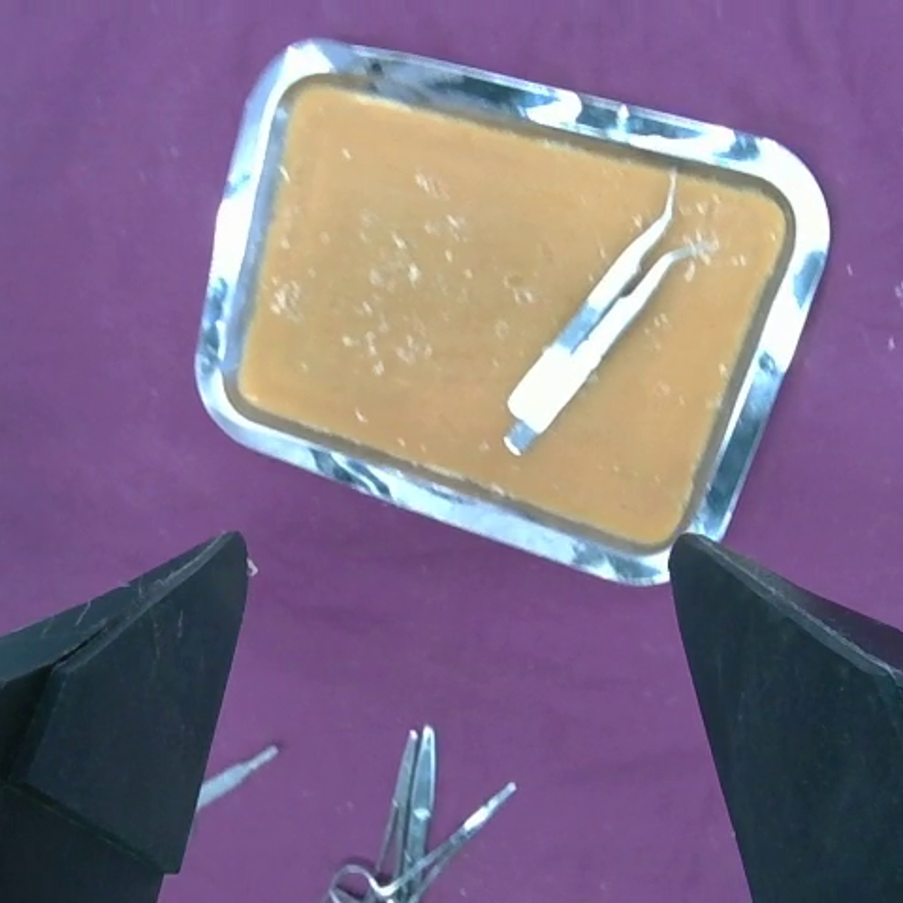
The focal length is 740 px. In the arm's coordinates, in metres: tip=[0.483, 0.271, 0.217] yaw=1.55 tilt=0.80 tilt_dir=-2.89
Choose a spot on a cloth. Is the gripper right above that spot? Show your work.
Cloth: pixel (898, 497)
Spot straight below the gripper: (576, 457)
Error right in the picture ≈ 0.133 m
Error up in the picture ≈ -0.013 m
Picture right, in the arm's axes = (cos(yaw), sin(yaw)) = (cos(1.55), sin(1.55)) = (0.021, 1.000)
Picture up, in the arm's axes = (-sin(yaw), cos(yaw)) = (-1.000, 0.021)
Move = error right · picture right + error up · picture up = 0.133 · (0.021, 1.000) + (-0.013) · (-1.000, 0.021) = (0.016, 0.133) m
Goal = tip + move = (0.483, 0.271) + (0.016, 0.133) = (0.499, 0.404) m
Length of the move = √(0.016² + 0.133²) = 0.134 m
Lined up (within 0.02 m)? 0.134 ≥ 0.02, so no
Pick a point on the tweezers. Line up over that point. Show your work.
Tweezers: pixel (610, 309)
Spot straight below the gripper: (576, 457)
Error right in the picture ≈ 0.015 m
Error up in the picture ≈ 0.065 m
Picture right, in the arm's axes = (cos(yaw), sin(yaw)) = (cos(1.55), sin(1.55)) = (0.021, 1.000)
Picture up, in the arm's axes = (-sin(yaw), cos(yaw)) = (-1.000, 0.021)
Move = error right · picture right + error up · picture up = 0.015 · (0.021, 1.000) + 0.065 · (-1.000, 0.021) = (-0.065, 0.016) m
Goal = tip + move = (0.483, 0.271) + (-0.065, 0.016) = (0.418, 0.287) m
Length of the move = √((-0.065)² + 0.016²) = 0.067 m
Lined up already (within 0.02 m)? 0.067 ≥ 0.02, so no
